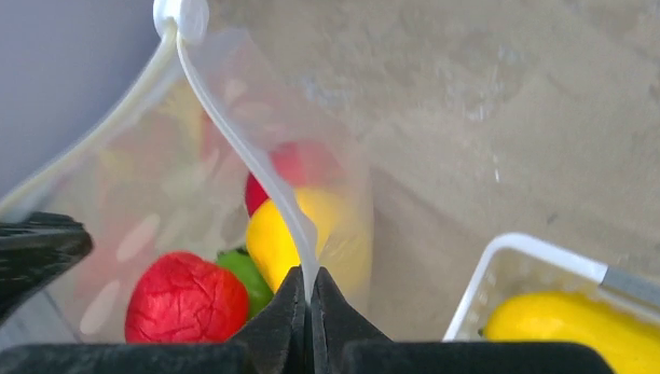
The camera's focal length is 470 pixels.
[INFO] distance camera to the spot at pixel [36, 30]: 0.488 m.
[INFO] distance camera to the spot at pixel [376, 323]: 0.389 m.
[INFO] the spot at pixel [436, 148] camera range: 0.415 m.
[INFO] which farther the spot at pixel [651, 23] or the spot at pixel [50, 258]: The spot at pixel [651, 23].
[INFO] 3D distance between the spot at pixel [376, 323] and the spot at pixel [50, 258]: 0.285 m.
